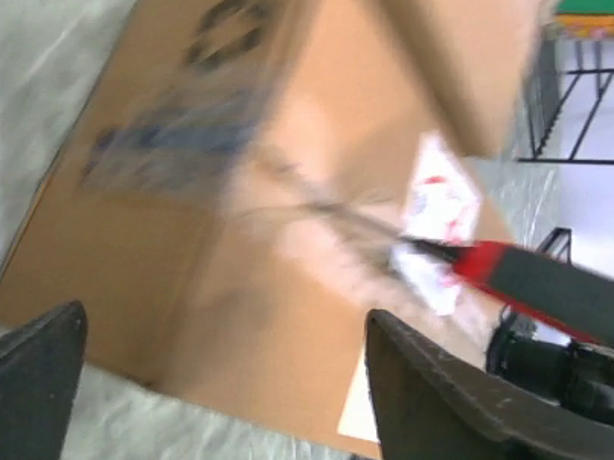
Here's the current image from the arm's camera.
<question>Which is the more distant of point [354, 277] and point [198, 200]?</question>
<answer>point [354, 277]</answer>
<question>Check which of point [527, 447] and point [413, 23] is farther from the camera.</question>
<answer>point [413, 23]</answer>
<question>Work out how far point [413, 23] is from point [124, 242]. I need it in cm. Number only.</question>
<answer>13.5</answer>
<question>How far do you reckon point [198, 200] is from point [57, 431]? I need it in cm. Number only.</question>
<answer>7.3</answer>
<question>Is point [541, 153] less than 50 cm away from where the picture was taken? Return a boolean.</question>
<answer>False</answer>
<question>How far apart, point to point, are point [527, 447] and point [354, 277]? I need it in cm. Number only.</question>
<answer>15.2</answer>
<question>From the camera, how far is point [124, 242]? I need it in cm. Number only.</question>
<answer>17.8</answer>
